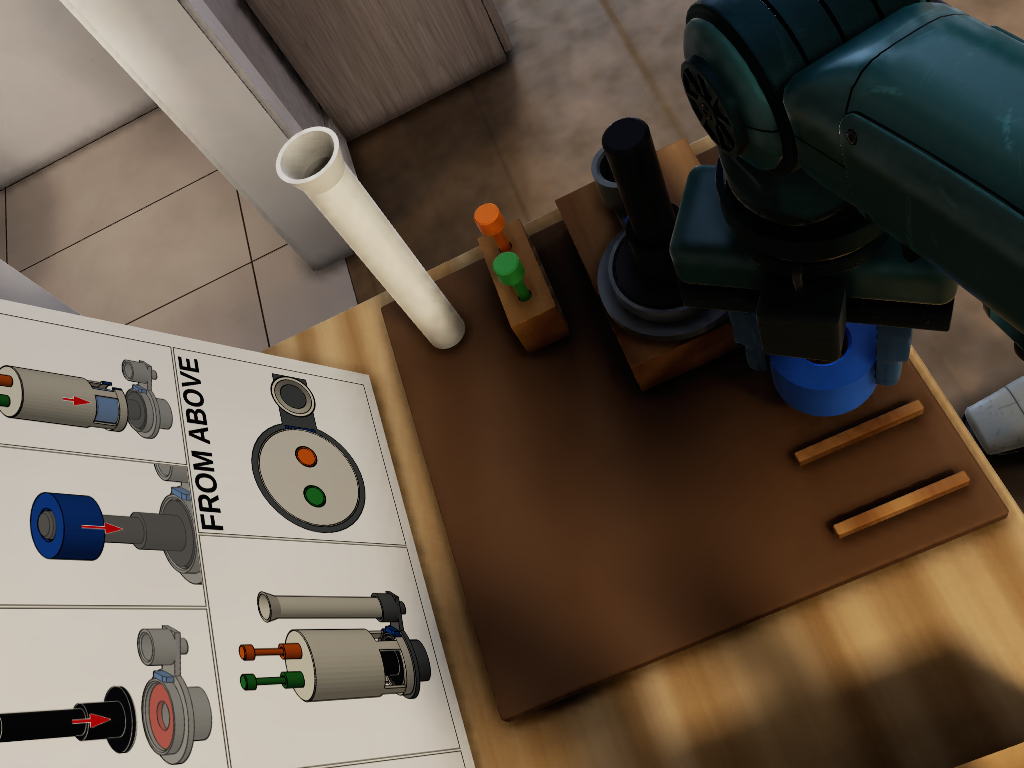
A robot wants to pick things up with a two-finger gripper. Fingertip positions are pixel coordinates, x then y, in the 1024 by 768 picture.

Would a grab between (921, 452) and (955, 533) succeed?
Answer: Yes

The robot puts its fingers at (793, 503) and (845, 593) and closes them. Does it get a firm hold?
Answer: No

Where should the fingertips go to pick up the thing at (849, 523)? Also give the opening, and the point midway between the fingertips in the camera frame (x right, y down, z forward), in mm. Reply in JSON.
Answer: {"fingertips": [[886, 482], [915, 532]], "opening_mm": 29, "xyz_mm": [198, 63, 478]}

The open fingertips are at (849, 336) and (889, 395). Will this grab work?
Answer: No

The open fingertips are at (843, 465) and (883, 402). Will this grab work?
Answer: No

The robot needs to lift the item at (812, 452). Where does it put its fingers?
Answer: [[844, 414], [871, 459]]

